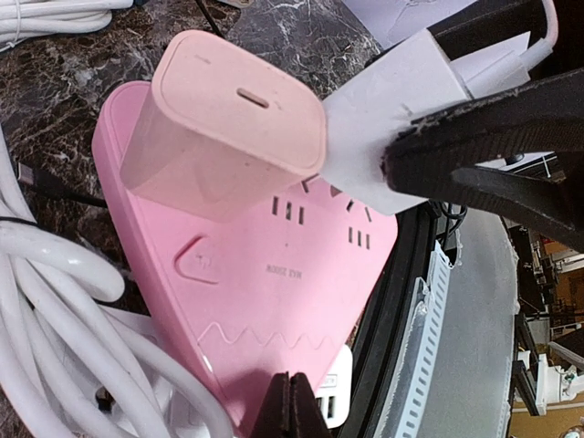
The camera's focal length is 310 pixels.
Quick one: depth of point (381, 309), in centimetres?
The camera is 23.8 centimetres from point (381, 309).
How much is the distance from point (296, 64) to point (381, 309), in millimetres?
Close to 226 millimetres.
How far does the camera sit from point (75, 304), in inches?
Maybe 2.6 inches.
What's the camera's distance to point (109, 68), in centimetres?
It's roughly 14.9 centimetres from the lens.
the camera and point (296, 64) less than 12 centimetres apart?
no
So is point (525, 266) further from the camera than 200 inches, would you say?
no
